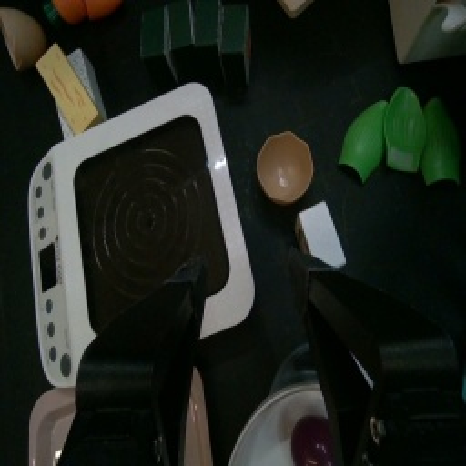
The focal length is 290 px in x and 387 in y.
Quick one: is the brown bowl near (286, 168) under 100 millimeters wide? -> Yep.
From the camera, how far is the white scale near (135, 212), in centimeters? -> 23.1 centimeters.
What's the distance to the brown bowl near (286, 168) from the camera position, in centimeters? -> 23.4 centimeters.
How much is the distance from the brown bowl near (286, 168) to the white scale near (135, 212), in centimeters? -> 12.6 centimeters.
